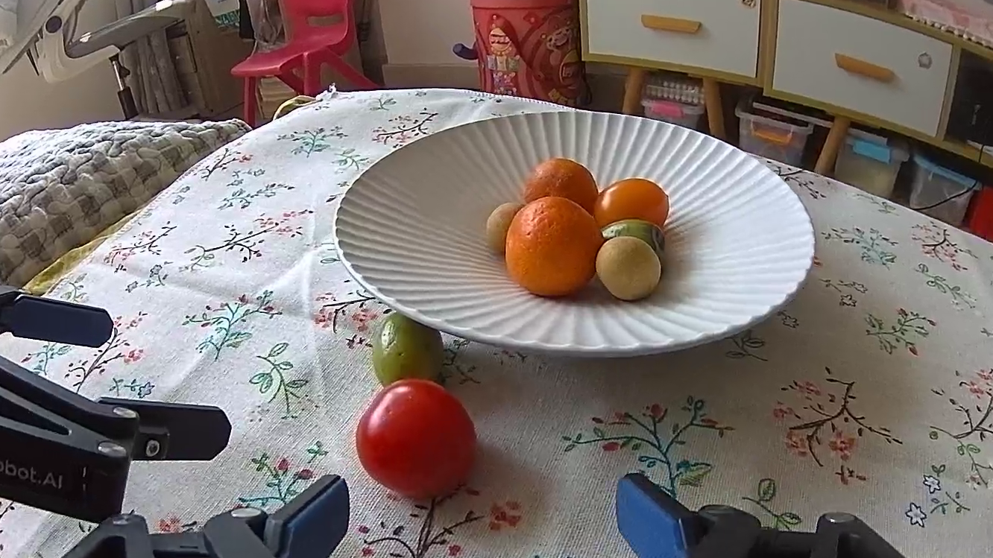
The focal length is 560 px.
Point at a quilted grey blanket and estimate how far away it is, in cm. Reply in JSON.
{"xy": [40, 193], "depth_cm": 33.4}
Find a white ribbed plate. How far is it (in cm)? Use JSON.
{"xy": [409, 226], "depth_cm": 25.0}
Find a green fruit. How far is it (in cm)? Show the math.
Location: (409, 351)
Endpoints: (372, 350), (442, 344)
Size in pixels = √((442 - 372)² + (350 - 344)²) = 70 px
True size ≈ 2.6 cm
Depth = focal length · true size / size in pixels = 560 · 2.6 / 70 = 20.8 cm
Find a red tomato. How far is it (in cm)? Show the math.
Location: (417, 439)
Endpoints: (368, 407), (468, 473)
Size in pixels = √((468 - 368)² + (473 - 407)²) = 120 px
True size ≈ 3.7 cm
Depth = focal length · true size / size in pixels = 560 · 3.7 / 120 = 17.3 cm
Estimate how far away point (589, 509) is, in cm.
16.5
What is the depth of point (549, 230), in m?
0.212
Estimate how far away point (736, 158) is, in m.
0.260
